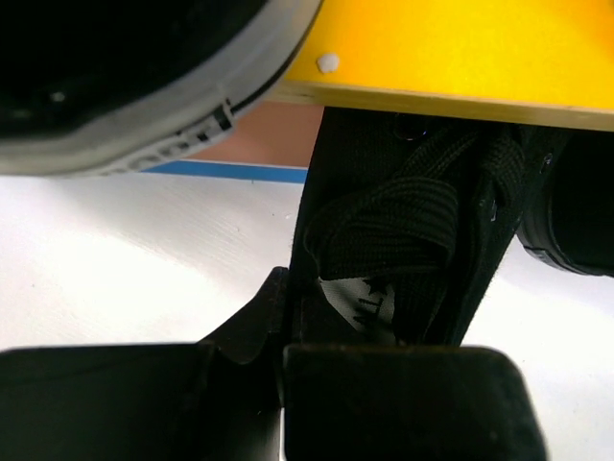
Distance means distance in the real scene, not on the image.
**Point (x=178, y=206) to point (x=51, y=219), how far? No need to be exact. Write numbers in words.**
Eleven centimetres.

**How far is point (x=51, y=219) from me, looking through this camera? No need to be exact. Write numbers in words.**
Thirty-three centimetres.

**Quick one: depth of point (x=390, y=262)? No need to be exact. Write numbers in words.**
Eleven centimetres.

**Point (x=227, y=406) closer than point (x=521, y=254)? Return a boolean.**
True

**what is distance of point (x=581, y=397) to the camera
No need to be exact. Write numbers in words.**
Thirty-six centimetres.

**What depth would a depth sensor at the camera report for point (x=420, y=351)? No need to be exact. Write numbers in words.**
Three centimetres.

**Depth reading at point (x=178, y=206)? No need to be exact. Write numbers in words.**
Thirty-three centimetres.

